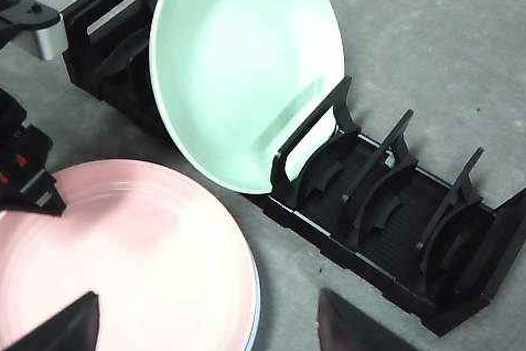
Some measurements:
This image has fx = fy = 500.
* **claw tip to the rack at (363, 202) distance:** 0.304 metres.
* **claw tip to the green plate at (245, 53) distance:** 0.323 metres.
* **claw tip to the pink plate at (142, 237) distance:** 0.286 metres.
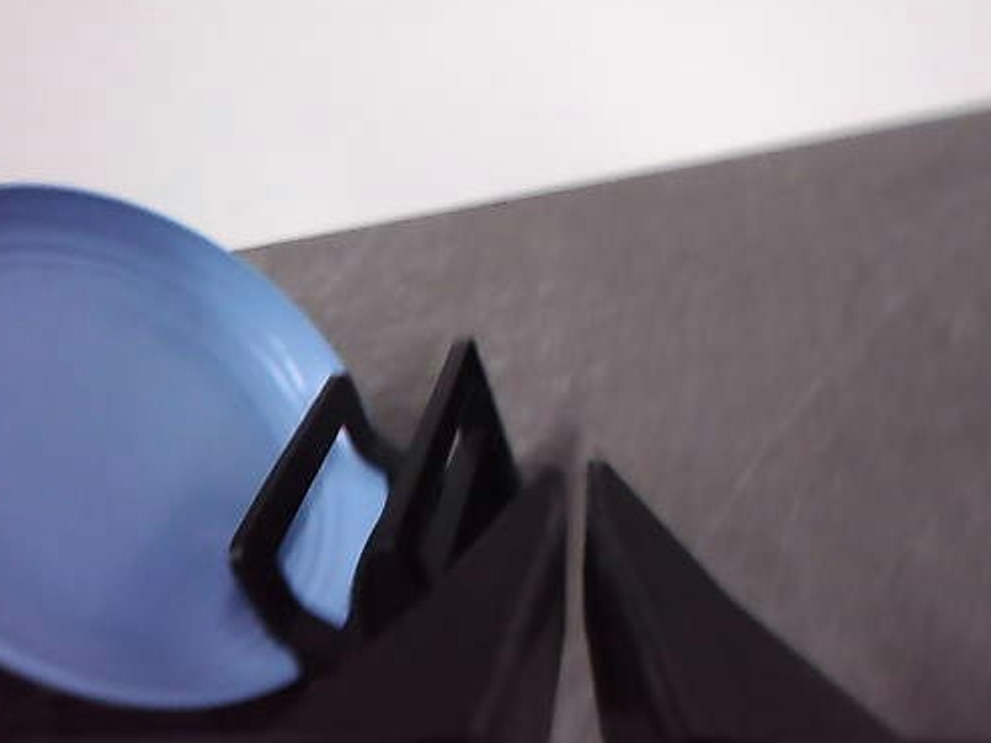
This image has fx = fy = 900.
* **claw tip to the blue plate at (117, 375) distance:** 0.268 metres.
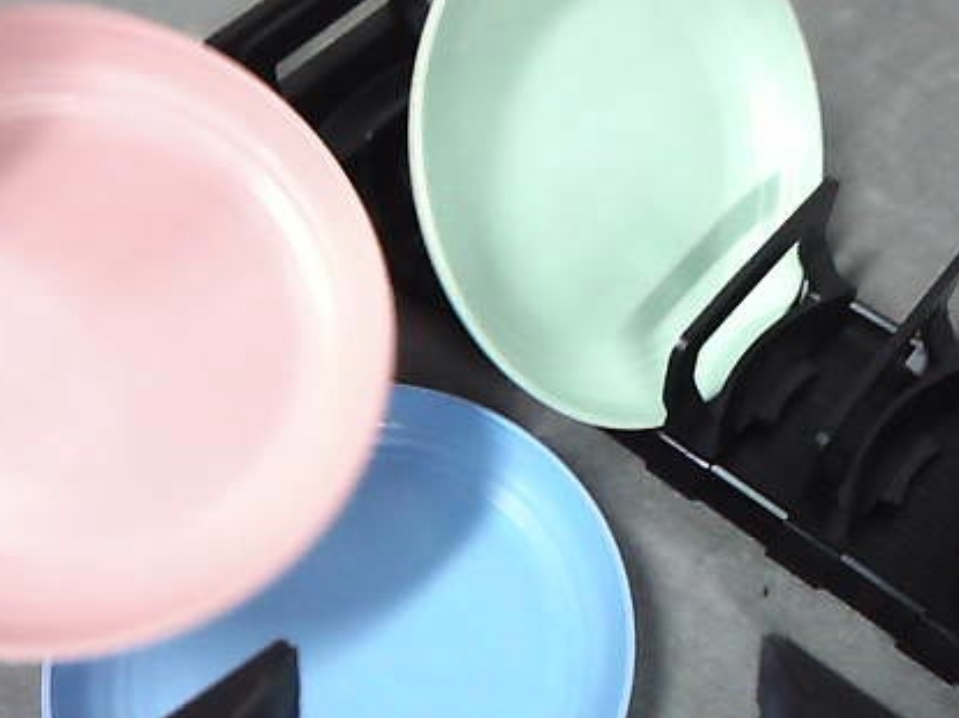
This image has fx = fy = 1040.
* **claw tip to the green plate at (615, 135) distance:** 0.318 metres.
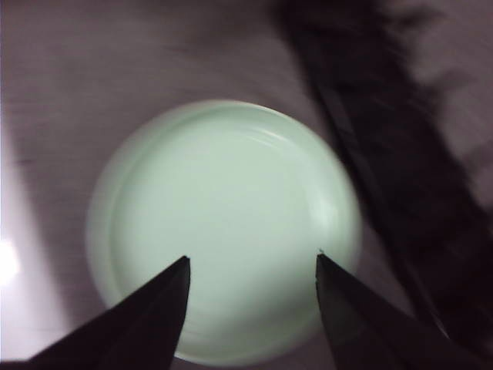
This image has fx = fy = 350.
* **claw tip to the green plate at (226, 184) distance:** 0.184 metres.
